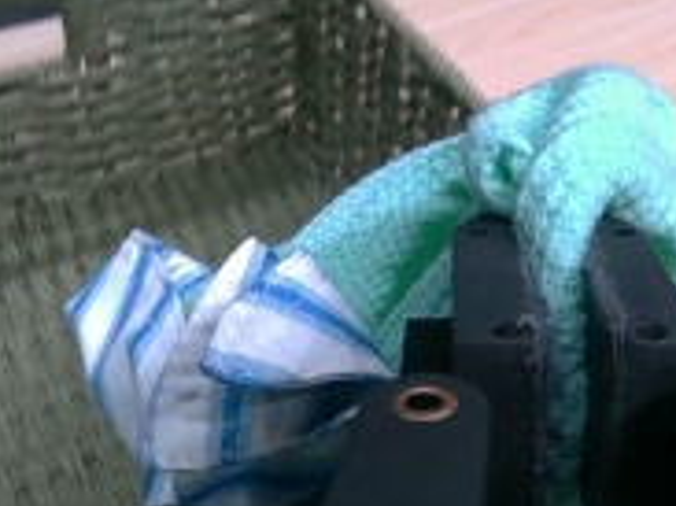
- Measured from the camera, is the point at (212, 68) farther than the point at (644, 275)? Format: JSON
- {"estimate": true}
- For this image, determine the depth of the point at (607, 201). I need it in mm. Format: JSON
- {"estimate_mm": 100}
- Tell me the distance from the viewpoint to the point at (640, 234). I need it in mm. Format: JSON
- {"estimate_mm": 97}
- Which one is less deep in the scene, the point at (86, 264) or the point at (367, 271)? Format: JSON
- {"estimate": "point at (367, 271)"}
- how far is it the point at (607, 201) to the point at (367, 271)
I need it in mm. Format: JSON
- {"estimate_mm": 57}
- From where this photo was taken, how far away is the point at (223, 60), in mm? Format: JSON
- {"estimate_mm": 337}
